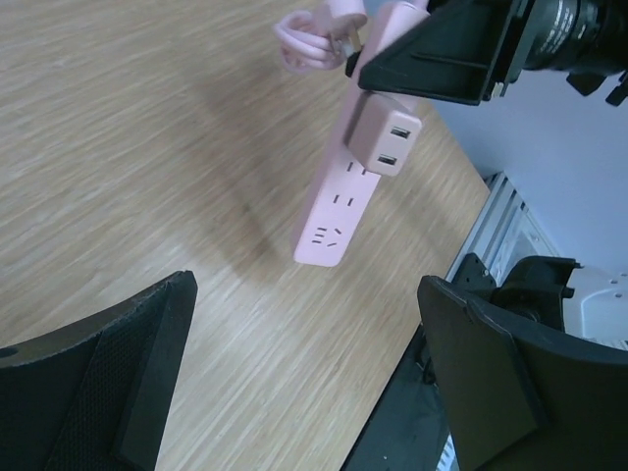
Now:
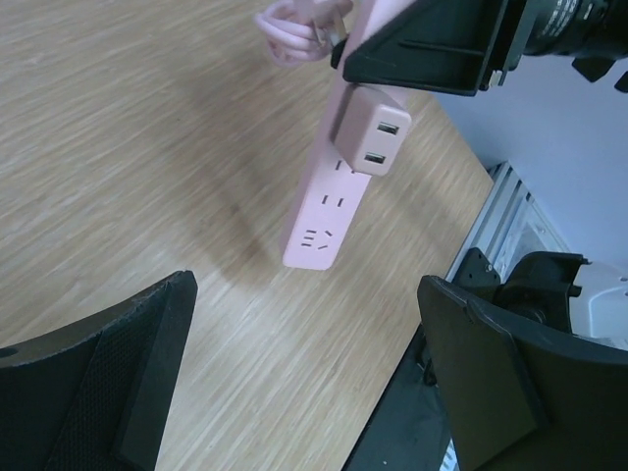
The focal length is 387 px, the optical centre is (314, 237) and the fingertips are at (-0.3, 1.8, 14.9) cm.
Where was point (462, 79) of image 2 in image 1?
[468, 90]
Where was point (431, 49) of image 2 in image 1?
[440, 62]
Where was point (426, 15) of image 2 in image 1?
[436, 30]
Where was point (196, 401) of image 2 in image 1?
[207, 392]
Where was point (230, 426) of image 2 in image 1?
[239, 416]
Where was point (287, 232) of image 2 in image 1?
[300, 228]
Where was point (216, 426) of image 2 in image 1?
[226, 415]
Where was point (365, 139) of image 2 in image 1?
[379, 142]
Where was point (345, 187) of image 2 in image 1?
[356, 188]
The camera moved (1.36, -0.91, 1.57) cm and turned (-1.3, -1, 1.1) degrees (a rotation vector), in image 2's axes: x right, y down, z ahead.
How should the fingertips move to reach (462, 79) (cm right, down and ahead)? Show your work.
In image 1: (468, 90)
Lens distortion: small
Corrected for the turn = (468, 90) rotated by (1.3, 1, -1.1) degrees = (474, 76)
Disparity in x = 474 - 462 = 12 px
Pixels from centre = 474 - 314 = 160 px
Depth = (focal length * move right - pixels from centre * move ahead) / disparity = (387 * 1.36 - 160 * 1.57) / 12 = (526.32 - 251.2) / 12 = 275.12 / 12 = 22.9 cm
Right of the camera = (x - centre x) * depth / focal length = (462 - 314) * 22.9 / 387 = 8.8 cm
Down from the camera = (y - centre y) * depth / focal length = (79 - 237) * 22.9 / 387 = -9.3 cm
Offset = (right, down, depth) - fingertips = (8.8, -9.3, 22.9) - (-0.3, 1.8, 14.9) = (9.1, -11.1, 8.0) cm
Between the fingers? no
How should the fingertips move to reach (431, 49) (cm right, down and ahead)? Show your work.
In image 1: (440, 62)
Lens distortion: small
Corrected for the turn = (440, 62) rotated by (1.3, 1, -1.1) degrees = (445, 48)
Disparity in x = 445 - 431 = 14 px
Pixels from centre = 445 - 314 = 131 px
Depth = (focal length * move right - pixels from centre * move ahead) / disparity = (387 * 1.36 - 131 * 1.57) / 14 = (526.32 - 205.67) / 14 = 320.65 / 14 = 22.9 cm
Right of the camera: about 7.0 cm
Down from the camera: about -11.3 cm
Offset = (right, down, depth) - fingertips = (7.0, -11.3, 22.9) - (-0.3, 1.8, 14.9) = (7.3, -13.1, 8.0) cm
Between the fingers? no
